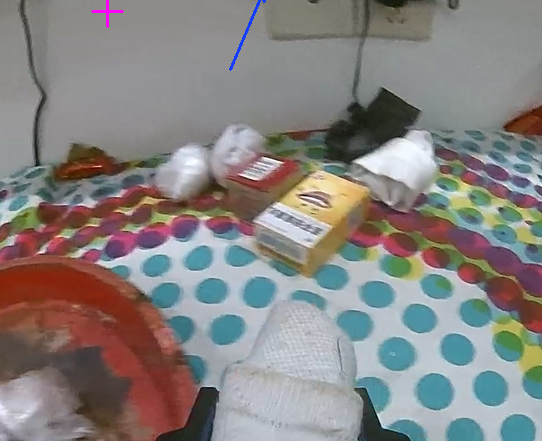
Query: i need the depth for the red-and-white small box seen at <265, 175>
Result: 31 cm.
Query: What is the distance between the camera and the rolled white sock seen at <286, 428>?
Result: 8 cm.
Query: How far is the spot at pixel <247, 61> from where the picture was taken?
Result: 40 cm.
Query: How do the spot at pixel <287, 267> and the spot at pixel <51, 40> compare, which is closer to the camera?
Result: The spot at pixel <287, 267>.
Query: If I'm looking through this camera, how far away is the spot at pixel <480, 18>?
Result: 37 cm.
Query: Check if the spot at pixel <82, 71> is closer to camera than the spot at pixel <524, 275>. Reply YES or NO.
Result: NO.
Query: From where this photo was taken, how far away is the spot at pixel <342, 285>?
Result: 28 cm.
